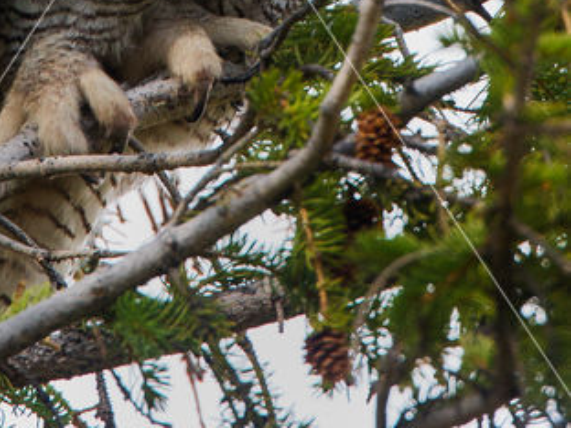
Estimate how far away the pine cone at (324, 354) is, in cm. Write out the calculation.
Edge pixels: (328, 326), (328, 389)
Real size ≈ 3.0 cm
Size in pixels = 389 − 326 = 63 px
Focal length ≈ 19490 px
Depth = focal length × real size / size in pixels = 19490 × 3.0 / 63 = 928.1 cm
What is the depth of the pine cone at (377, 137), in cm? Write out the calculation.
Edge pixels: (375, 108), (375, 164)
Real size ≈ 2.7 cm
Size in pixels = 164 − 108 = 56 px
Depth = focal length × real size / size in pixels = 19490 × 2.7 / 56 = 939.7 cm
